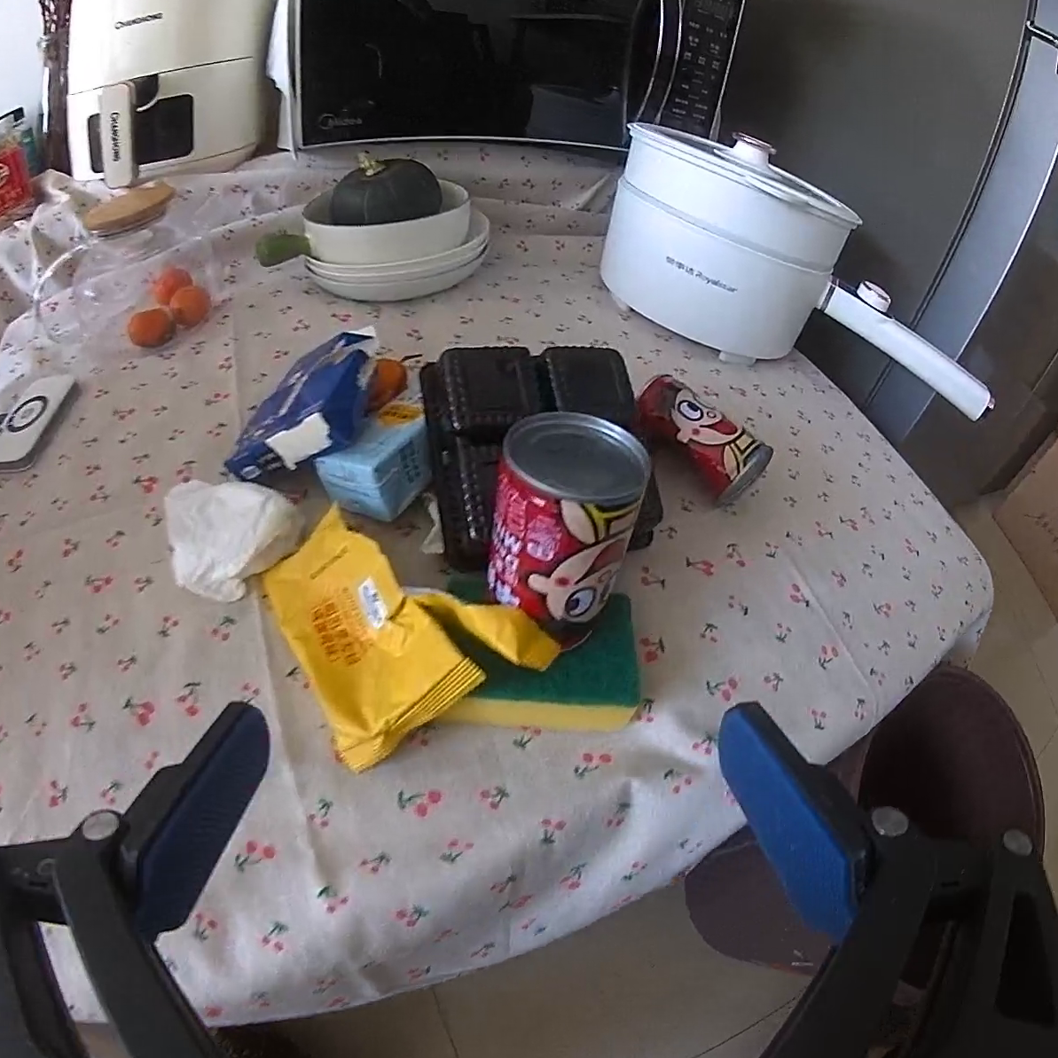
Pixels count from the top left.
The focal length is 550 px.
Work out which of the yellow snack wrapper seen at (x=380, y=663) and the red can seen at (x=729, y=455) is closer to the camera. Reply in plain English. Looking at the yellow snack wrapper seen at (x=380, y=663) and the red can seen at (x=729, y=455), what sits nearer the lens is the yellow snack wrapper.
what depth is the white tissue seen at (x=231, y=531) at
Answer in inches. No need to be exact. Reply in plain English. From the viewpoint of this photo, the white tissue seen at (x=231, y=531) is 10 inches away.
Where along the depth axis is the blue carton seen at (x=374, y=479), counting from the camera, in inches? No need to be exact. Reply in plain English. In camera coordinates, the blue carton seen at (x=374, y=479) has a depth of 10 inches.
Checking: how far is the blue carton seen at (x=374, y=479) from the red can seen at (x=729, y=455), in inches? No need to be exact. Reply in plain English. The estimated distance from the red can seen at (x=729, y=455) to the blue carton seen at (x=374, y=479) is 8 inches.
